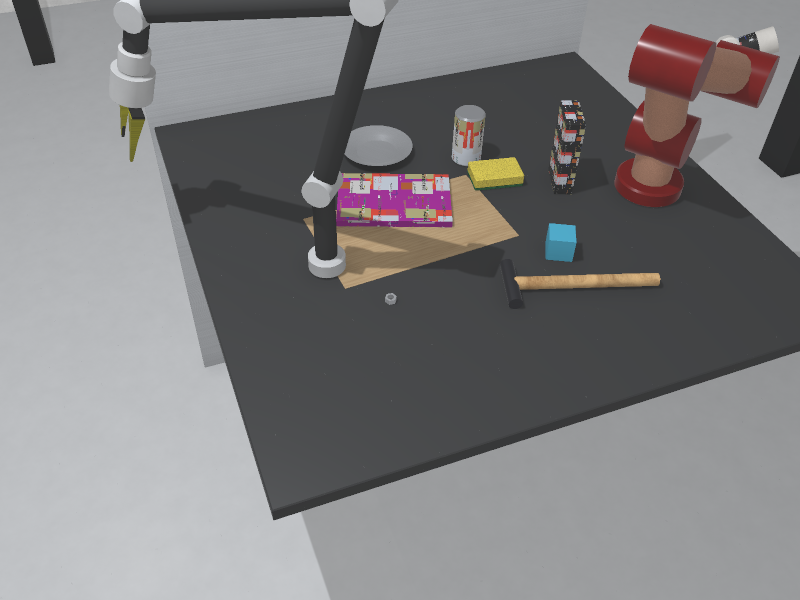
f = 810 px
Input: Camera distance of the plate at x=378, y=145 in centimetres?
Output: In camera coordinates, the plate at x=378, y=145 has a depth of 186 cm.
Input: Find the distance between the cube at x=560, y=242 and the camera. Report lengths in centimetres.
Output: The cube at x=560, y=242 sits 156 cm from the camera.
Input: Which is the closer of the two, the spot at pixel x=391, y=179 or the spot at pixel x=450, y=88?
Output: Weighing the spot at pixel x=391, y=179 against the spot at pixel x=450, y=88 for camera distance, the nearer is the spot at pixel x=391, y=179.
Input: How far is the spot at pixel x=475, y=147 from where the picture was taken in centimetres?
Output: The z-distance from the camera to the spot at pixel x=475, y=147 is 178 cm.
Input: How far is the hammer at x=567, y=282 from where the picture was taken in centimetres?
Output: The hammer at x=567, y=282 has a depth from the camera of 152 cm.
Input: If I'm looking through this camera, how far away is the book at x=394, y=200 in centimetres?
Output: The depth of the book at x=394, y=200 is 170 cm.
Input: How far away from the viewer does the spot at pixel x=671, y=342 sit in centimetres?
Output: The camera sees the spot at pixel x=671, y=342 at a depth of 145 cm.
